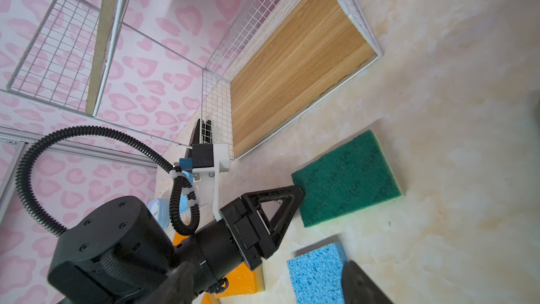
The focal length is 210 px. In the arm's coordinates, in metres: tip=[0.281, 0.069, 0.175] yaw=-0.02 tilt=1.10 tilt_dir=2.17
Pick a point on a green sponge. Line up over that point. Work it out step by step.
Green sponge: at (346, 182)
Where the gripper would land: (395, 253)
Error right in the picture ~ -0.028 m
Error up in the picture ~ 0.067 m
Picture right, in the arm's axes = (cos(yaw), sin(yaw)) = (cos(-0.02), sin(-0.02)) = (1.000, -0.020)
Picture up, in the arm's axes = (-sin(yaw), cos(yaw)) = (0.020, 1.000)
Move = error right * picture right + error up * picture up = -0.028 * (1.000, -0.020) + 0.067 * (0.020, 1.000) = (-0.027, 0.068) m
Target = tip + move = (0.281, 0.069) + (-0.027, 0.068) = (0.254, 0.137) m
Length of the move = sqrt((-0.027)**2 + 0.068**2) = 0.073 m
Already lined up (within 0.02 m)? 0.073 >= 0.02, so no
